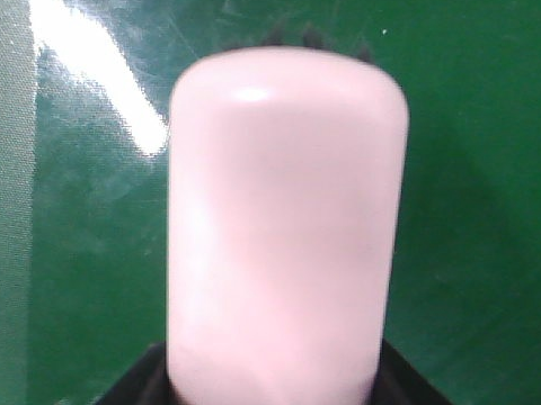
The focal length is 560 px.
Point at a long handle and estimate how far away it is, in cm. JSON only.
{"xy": [287, 149], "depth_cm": 9.0}
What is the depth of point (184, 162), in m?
0.098
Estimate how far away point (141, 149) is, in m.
0.241
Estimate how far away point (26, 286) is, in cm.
25.7
